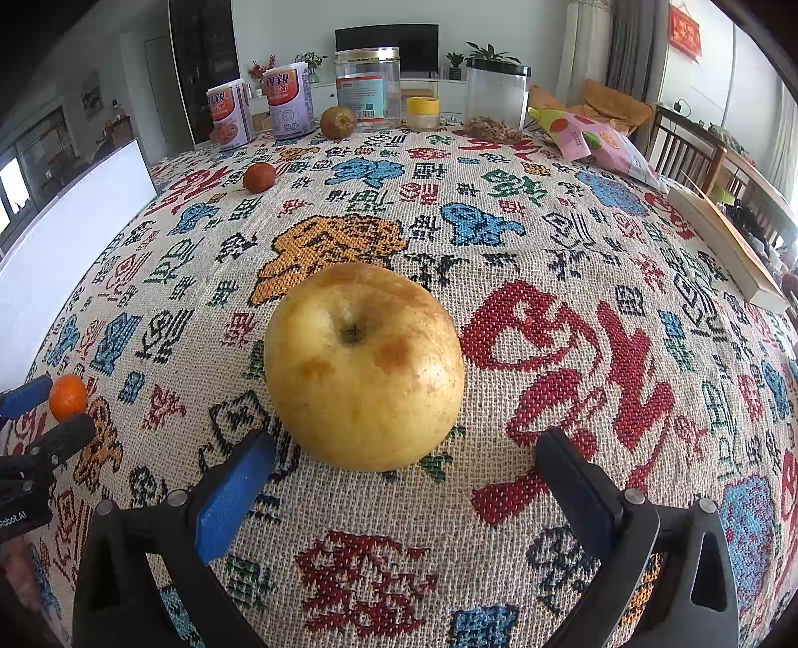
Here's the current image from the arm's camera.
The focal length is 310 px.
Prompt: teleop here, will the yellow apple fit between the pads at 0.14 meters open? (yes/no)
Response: Yes

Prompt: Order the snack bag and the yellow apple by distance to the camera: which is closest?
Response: yellow apple

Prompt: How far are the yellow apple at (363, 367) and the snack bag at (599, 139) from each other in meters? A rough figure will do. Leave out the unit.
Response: 0.42

